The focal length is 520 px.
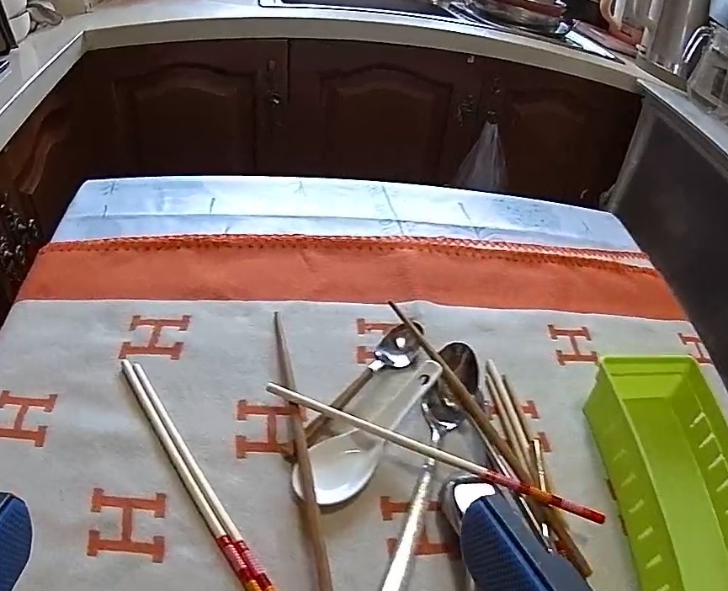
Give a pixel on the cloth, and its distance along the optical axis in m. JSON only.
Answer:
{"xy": [73, 455], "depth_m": 0.279}

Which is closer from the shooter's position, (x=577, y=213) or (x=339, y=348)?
(x=339, y=348)

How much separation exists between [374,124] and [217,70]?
304 mm

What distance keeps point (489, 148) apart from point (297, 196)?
23.09 inches

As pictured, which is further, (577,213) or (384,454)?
(577,213)

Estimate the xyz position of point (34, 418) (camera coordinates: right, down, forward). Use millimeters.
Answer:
(-220, 81, 291)

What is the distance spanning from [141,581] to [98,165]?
82.4cm

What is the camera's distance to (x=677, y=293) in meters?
0.882

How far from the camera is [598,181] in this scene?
110.9cm

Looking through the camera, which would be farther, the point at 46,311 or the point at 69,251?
the point at 69,251

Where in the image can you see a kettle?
(672,8)

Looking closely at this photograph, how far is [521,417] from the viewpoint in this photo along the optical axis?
36.1 cm

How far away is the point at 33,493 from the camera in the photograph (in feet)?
0.826

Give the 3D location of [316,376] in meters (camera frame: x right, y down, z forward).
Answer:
(-0.033, 0.057, 0.361)

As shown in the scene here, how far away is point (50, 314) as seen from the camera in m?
0.362

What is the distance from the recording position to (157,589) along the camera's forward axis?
0.231 m

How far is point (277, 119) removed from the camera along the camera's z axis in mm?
895

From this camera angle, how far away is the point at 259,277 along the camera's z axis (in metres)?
0.429

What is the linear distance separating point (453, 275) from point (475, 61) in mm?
604
